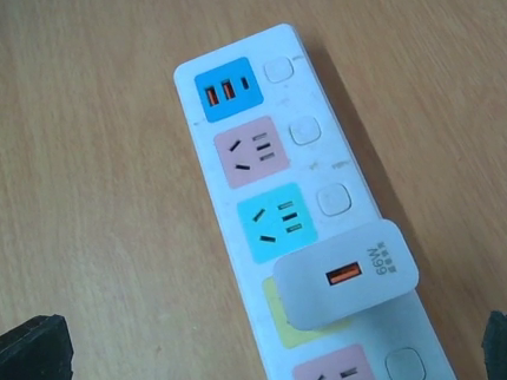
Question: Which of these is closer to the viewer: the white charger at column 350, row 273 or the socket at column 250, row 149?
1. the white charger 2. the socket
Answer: 1

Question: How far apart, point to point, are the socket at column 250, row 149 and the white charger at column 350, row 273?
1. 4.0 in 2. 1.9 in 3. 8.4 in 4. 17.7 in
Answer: 1

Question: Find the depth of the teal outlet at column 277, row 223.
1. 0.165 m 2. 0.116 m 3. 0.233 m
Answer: 3

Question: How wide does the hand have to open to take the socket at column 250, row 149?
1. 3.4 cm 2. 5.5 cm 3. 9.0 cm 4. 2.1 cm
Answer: 1

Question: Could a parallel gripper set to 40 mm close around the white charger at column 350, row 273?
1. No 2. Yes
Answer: 2

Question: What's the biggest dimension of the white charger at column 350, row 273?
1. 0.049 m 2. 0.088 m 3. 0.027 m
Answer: 1

